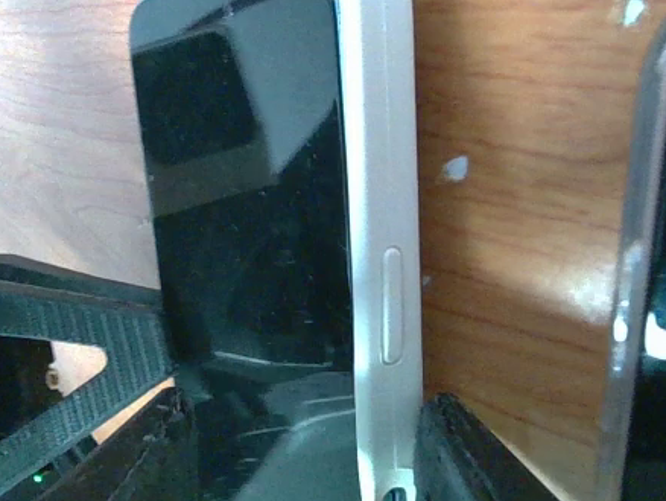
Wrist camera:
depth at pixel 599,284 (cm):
8.2
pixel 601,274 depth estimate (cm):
8.2
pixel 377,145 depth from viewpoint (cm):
8.1
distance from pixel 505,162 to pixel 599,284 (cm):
2.1
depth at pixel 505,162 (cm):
8.8
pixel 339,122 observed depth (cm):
8.2
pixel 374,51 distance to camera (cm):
7.8
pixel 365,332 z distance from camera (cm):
8.7
